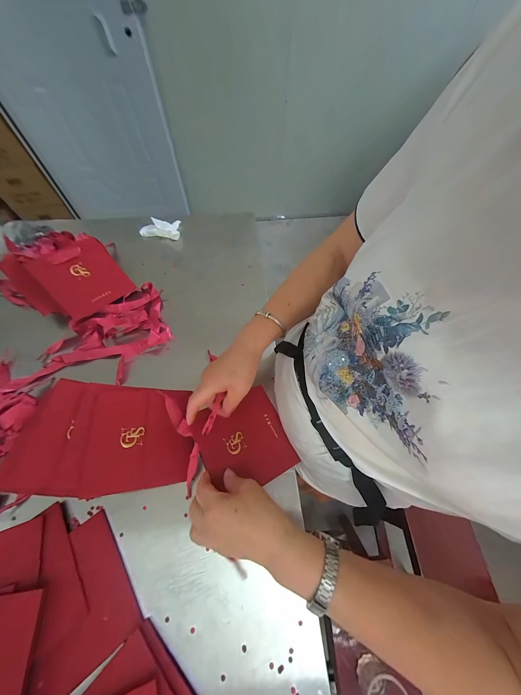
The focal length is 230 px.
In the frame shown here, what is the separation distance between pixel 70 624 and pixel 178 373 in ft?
1.756

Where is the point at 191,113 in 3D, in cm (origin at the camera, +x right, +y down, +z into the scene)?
(-7.7, -26.1, 25.3)

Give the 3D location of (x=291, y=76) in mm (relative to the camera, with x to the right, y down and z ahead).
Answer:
(41, -351, 294)

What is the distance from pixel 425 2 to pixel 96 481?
800mm

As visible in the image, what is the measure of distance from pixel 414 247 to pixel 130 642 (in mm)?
503

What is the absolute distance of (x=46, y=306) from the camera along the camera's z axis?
470 mm

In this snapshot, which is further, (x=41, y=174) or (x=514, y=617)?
(x=41, y=174)

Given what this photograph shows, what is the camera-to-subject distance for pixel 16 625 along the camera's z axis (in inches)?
10.03

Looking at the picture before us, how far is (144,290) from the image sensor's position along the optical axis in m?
0.539

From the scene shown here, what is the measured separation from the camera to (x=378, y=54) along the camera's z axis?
13.55 inches

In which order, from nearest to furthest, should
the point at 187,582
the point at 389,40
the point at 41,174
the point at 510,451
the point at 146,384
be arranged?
the point at 510,451 → the point at 187,582 → the point at 389,40 → the point at 146,384 → the point at 41,174

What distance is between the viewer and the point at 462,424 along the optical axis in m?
0.140

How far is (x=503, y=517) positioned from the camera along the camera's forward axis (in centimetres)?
13.6

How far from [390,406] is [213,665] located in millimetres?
361

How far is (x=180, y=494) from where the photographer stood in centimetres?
33.6

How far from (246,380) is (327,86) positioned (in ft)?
1.507

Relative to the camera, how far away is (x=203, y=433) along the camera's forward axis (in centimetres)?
33.8

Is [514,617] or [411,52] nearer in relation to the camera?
[514,617]

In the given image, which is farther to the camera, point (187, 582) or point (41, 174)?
point (41, 174)

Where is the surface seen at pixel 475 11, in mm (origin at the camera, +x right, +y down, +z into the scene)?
(325, -508, 343)

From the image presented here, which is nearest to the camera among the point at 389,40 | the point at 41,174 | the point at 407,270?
the point at 407,270

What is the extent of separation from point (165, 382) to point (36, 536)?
45.1 cm

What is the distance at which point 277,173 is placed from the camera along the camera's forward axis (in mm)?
453
